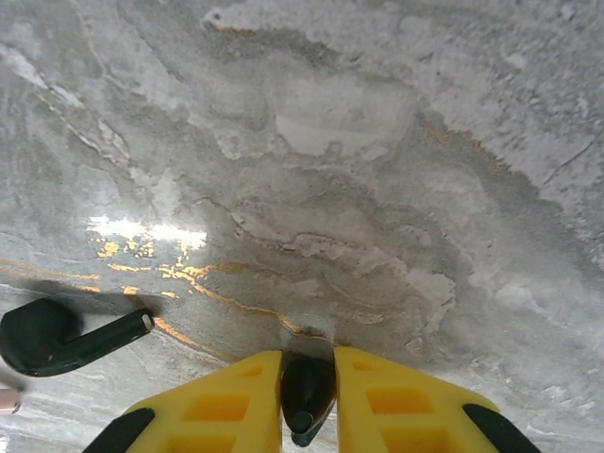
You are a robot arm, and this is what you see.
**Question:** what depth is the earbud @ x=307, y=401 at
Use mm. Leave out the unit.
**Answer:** 84

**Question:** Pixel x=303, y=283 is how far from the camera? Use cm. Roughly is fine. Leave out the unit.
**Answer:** 8

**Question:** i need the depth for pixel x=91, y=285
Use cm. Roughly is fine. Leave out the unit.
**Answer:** 8

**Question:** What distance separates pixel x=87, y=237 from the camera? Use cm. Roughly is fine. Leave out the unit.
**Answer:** 8

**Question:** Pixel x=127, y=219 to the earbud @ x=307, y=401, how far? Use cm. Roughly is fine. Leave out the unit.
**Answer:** 6

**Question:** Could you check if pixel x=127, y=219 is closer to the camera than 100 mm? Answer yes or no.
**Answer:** yes

